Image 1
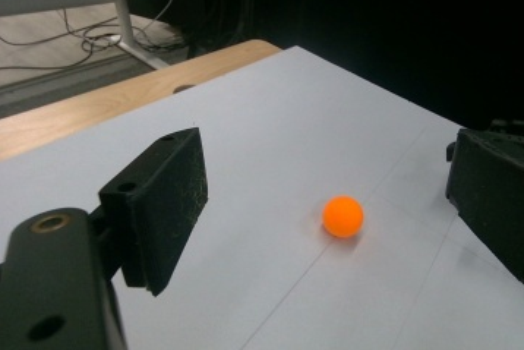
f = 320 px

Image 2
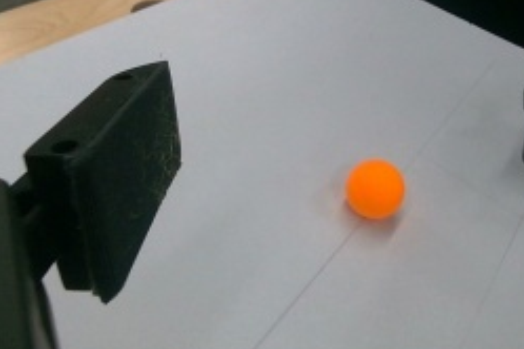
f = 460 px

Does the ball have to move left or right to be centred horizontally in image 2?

Left

